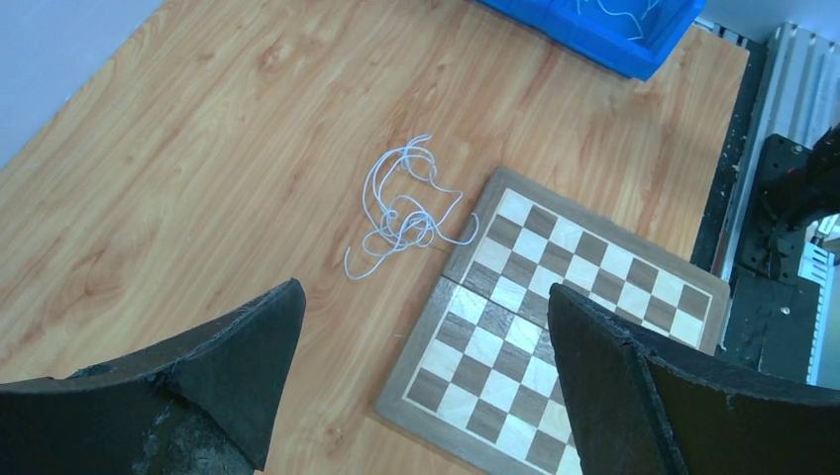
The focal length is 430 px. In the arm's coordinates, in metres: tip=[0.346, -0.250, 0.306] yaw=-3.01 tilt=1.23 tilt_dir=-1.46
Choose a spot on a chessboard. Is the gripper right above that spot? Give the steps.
Chessboard: at (471, 393)
Going straight down, the gripper lands at: (403, 353)
Offset right in the image ≈ 0.064 m
Offset up in the image ≈ -0.035 m
Image right, in the arm's axes = (cos(yaw), sin(yaw)) = (cos(-3.01), sin(-3.01)) = (-0.991, -0.131)
Image up, in the arm's axes = (-sin(yaw), cos(yaw)) = (0.131, -0.991)
Move = offset right · image right + offset up · image up = 0.064 · (-0.991, -0.131) + (-0.035) · (0.131, -0.991) = (-0.068, 0.026) m
Goal = tip + move = (0.346, -0.250) + (-0.068, 0.026) = (0.278, -0.224) m
Distance to move = √((-0.068)² + 0.026²) = 0.073 m
Lined up (within 0.02 m)? 0.073 ≥ 0.02, so no
